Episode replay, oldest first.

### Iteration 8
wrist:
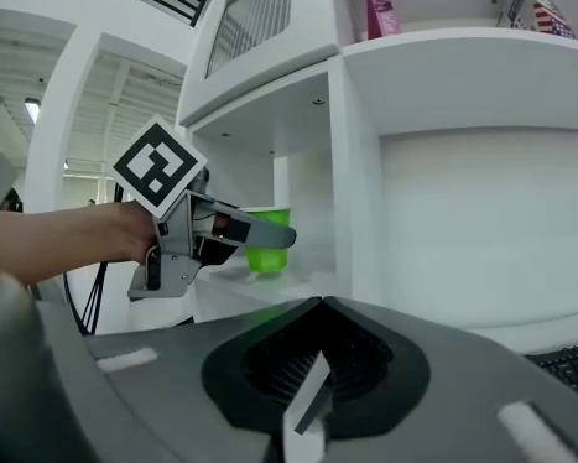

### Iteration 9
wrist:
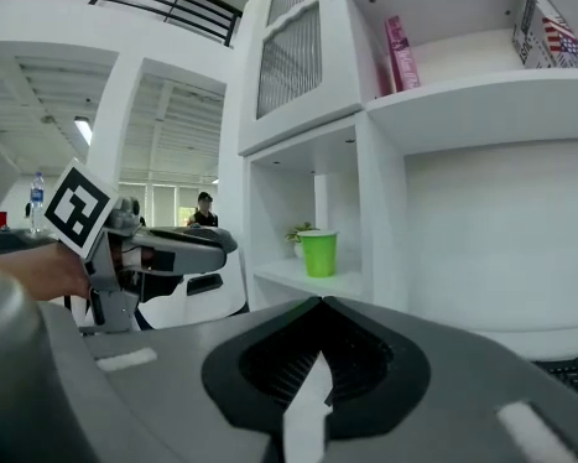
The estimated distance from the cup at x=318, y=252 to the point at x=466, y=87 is 12in.
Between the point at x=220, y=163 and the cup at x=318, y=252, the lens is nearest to the cup at x=318, y=252.
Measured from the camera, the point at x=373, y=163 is 8in away.
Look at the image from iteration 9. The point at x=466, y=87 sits 4in from the camera.
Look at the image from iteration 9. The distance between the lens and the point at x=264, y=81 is 13in.
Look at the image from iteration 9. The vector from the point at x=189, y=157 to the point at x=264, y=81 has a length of 167in.
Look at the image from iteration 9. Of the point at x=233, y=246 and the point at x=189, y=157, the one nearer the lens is the point at x=233, y=246.
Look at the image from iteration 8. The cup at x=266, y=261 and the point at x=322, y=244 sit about 11in from each other.
